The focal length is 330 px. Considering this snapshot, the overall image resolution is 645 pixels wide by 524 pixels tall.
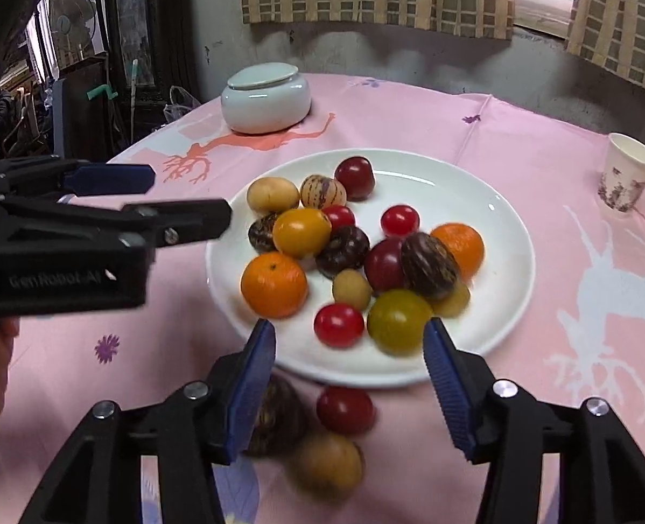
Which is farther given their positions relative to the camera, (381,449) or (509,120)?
(509,120)

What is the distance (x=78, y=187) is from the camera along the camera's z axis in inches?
5.59

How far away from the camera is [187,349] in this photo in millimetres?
224

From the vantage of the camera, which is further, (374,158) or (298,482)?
(374,158)

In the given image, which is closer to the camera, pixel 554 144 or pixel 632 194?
pixel 632 194

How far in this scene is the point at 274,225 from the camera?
239 mm

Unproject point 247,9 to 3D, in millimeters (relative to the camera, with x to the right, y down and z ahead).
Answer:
(-295, -901, 920)

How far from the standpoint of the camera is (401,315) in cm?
18.3

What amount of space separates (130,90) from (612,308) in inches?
72.83

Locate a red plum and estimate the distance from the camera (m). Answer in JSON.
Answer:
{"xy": [345, 409], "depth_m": 0.167}

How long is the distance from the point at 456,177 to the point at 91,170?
30.3 cm

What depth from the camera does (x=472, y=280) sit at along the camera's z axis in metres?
0.238

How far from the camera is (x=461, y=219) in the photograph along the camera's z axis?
0.280 meters

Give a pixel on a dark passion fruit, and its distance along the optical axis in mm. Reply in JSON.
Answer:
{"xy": [275, 424], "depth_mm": 141}

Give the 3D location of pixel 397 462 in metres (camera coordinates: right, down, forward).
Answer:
(0.040, 0.116, 0.161)

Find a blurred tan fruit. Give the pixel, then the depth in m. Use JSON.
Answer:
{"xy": [327, 467], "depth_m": 0.143}

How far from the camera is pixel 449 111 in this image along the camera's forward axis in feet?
1.485

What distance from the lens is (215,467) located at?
0.166 m

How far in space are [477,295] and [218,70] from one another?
1.498m

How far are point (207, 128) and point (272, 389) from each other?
46.3 centimetres
